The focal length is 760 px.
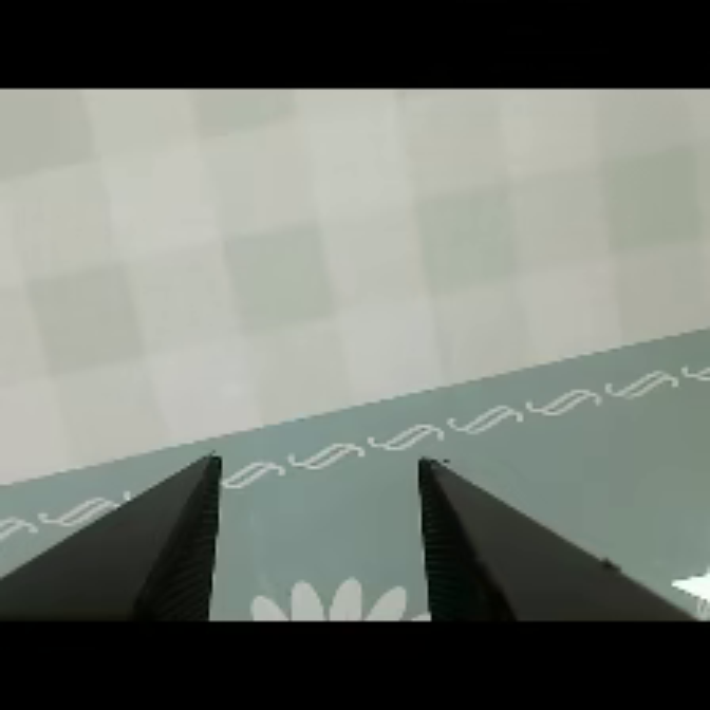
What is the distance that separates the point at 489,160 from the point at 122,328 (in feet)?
0.528

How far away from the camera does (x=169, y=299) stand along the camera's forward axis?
30.2cm

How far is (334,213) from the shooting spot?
30.2 cm

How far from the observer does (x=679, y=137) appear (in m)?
0.309

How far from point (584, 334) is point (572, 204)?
0.054m

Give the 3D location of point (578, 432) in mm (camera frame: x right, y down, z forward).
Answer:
(107, 28, 329)

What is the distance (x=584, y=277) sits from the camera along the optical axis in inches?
12.45

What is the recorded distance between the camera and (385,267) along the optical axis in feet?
1.009

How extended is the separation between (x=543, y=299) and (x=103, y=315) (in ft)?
0.587

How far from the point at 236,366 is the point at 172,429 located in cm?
3.7

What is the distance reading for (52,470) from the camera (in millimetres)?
309

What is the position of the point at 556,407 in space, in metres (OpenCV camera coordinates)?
(0.097, 0.017, 0.326)

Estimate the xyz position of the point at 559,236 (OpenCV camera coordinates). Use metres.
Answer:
(0.094, -0.054, 0.312)

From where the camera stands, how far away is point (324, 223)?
0.991 feet

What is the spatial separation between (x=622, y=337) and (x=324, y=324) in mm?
127

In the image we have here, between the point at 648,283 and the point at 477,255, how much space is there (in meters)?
0.075

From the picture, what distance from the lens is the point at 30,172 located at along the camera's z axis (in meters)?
0.288

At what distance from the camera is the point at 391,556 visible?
0.331 m
